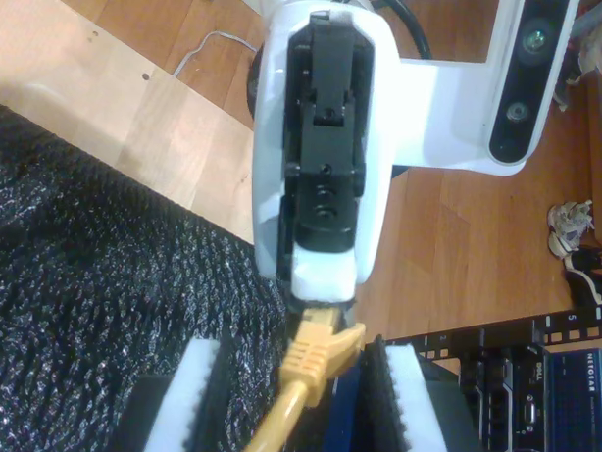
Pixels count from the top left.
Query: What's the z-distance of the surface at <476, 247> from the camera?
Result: about 242 centimeters
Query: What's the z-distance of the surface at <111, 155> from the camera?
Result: about 59 centimeters
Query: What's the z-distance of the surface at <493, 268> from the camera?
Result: about 247 centimeters
